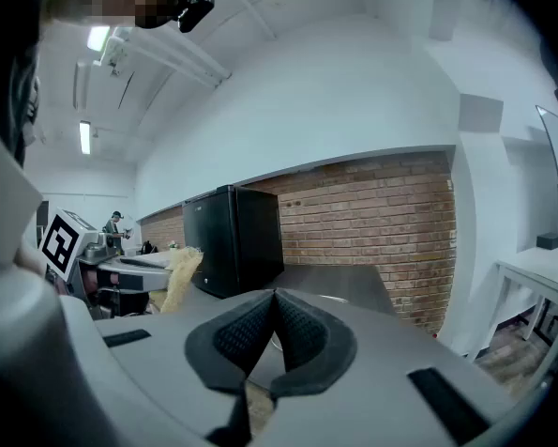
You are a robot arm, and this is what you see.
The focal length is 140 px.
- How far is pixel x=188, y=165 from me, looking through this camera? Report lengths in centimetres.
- 141.4 cm
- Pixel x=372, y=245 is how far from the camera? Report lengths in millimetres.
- 794 mm
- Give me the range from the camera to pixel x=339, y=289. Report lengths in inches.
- 22.5 in
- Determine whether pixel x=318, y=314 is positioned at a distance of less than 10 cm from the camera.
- yep
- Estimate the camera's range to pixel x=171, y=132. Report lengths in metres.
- 1.690 m
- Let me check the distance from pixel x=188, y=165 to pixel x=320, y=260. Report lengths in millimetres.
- 1702 mm
